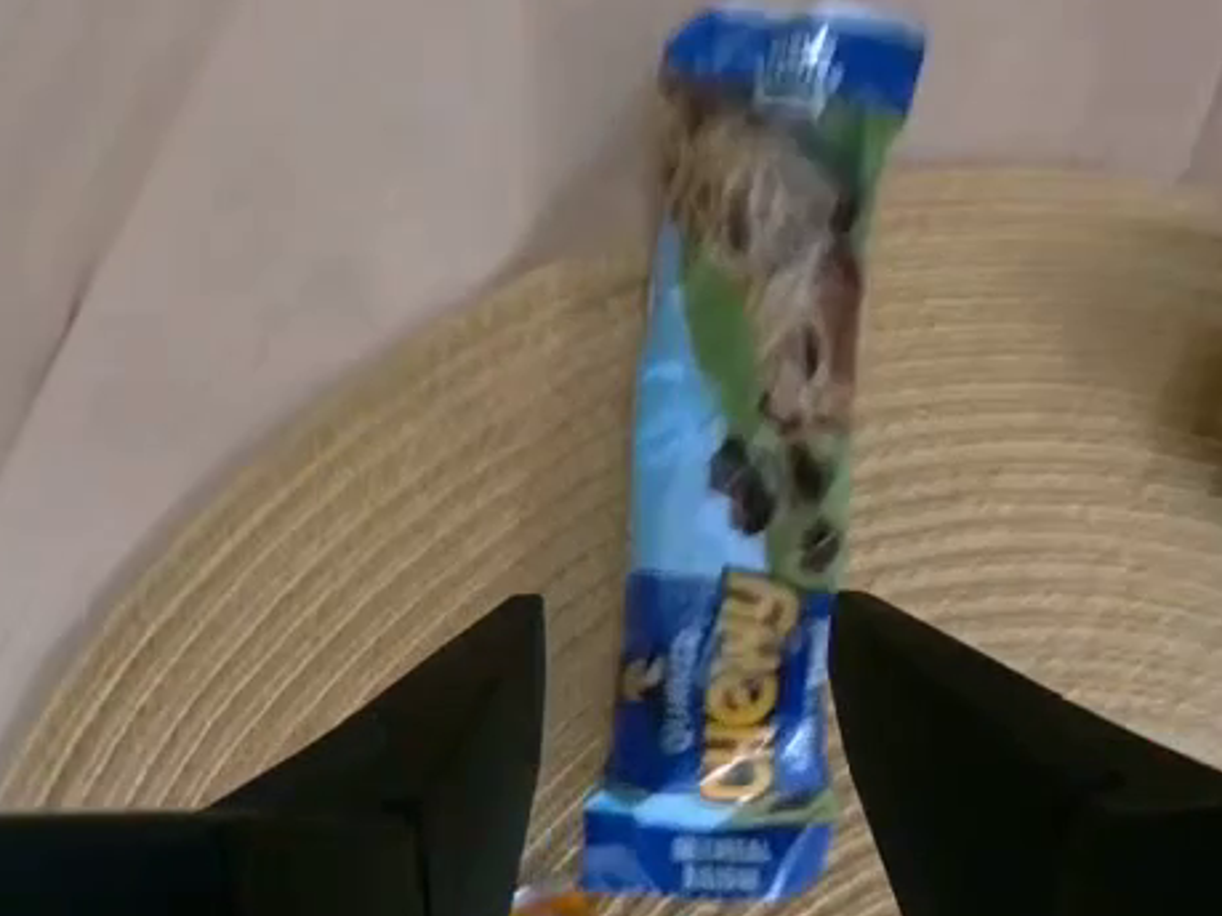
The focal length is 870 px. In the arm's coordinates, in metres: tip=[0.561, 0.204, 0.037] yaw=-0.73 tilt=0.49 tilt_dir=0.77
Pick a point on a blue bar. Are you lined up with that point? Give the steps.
Blue bar: at (754, 504)
Spot straight below the gripper: (665, 622)
Error right in the picture ≈ 0.014 m
Error up in the picture ≈ 0.018 m
Picture right, in the arm's axes = (cos(yaw), sin(yaw)) = (cos(-0.73), sin(-0.73)) = (0.745, -0.667)
Picture up, in the arm's axes = (-sin(yaw), cos(yaw)) = (0.667, 0.745)
Move = error right * picture right + error up * picture up = 0.014 * (0.745, -0.667) + 0.018 * (0.667, 0.745) = (0.022, 0.004) m
Target = tip + move = (0.561, 0.204) + (0.022, 0.004) = (0.583, 0.208) m
Length of the move = sqrt(0.022^2 + 0.004^2) = 0.022 m
Lined up (within 0.02 m)? 0.022 >= 0.02, so no
